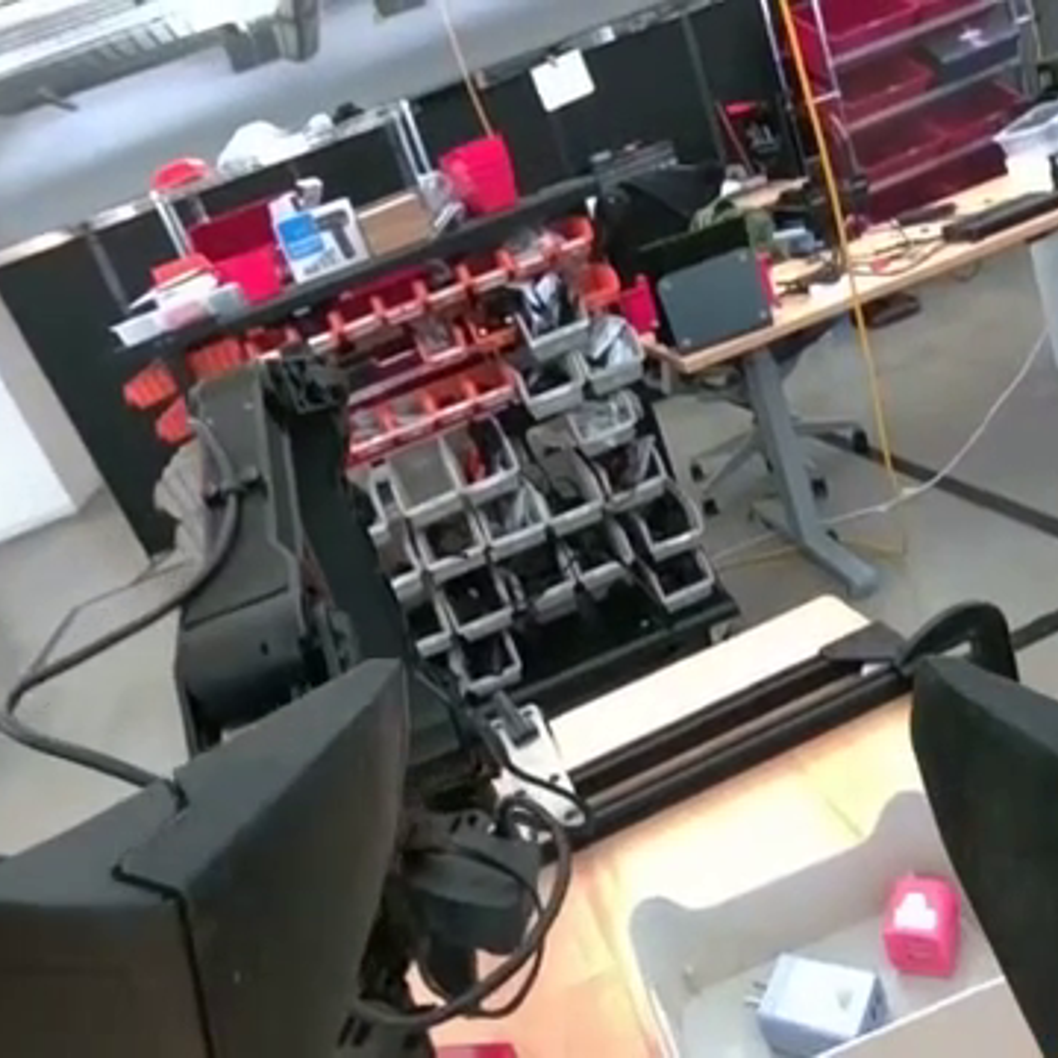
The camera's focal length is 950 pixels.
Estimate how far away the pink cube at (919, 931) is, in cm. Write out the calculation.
True size ≈ 5.1 cm
Edges: (919, 877), (919, 974)
Size in the image = 974 - 877 = 97 px
Depth = focal length × true size / size in the image = 950 × 5.1 / 97 = 49.9 cm
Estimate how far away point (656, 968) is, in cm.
53.2
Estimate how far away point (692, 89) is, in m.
4.91
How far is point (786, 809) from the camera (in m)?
0.68
